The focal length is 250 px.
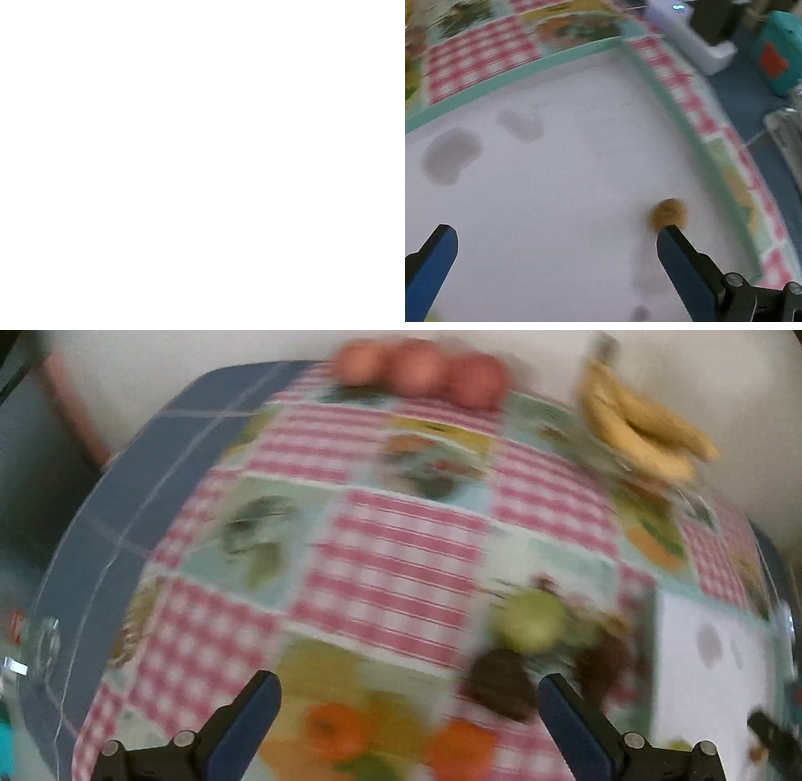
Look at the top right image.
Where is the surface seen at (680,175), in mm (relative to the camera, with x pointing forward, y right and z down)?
(194, 62, 11)

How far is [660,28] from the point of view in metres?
0.264

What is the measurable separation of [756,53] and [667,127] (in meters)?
0.193

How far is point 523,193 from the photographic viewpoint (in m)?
0.175

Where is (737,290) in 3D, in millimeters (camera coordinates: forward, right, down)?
(67, 47, 42)

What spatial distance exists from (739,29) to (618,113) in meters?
0.275

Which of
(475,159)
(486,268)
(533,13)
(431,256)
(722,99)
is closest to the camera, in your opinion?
(431,256)

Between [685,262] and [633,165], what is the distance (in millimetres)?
111

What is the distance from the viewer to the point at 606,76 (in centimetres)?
22.1

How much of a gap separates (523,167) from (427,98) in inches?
5.10

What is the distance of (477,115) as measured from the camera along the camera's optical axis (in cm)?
19.3

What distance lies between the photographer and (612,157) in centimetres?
19.3

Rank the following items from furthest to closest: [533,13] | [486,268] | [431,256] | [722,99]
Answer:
[533,13] → [722,99] → [486,268] → [431,256]

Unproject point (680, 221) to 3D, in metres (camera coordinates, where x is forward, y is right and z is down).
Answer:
(0.160, 0.052, 0.040)

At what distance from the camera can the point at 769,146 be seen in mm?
223

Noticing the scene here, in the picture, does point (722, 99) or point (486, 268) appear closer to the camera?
point (486, 268)

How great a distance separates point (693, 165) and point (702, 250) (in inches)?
2.62

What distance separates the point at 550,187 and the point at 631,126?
0.082 meters

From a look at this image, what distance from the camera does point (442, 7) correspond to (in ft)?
0.892

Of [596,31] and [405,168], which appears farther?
[596,31]

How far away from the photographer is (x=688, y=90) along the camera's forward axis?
230 millimetres

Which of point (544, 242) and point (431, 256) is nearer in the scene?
point (431, 256)

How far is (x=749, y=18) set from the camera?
0.328 metres
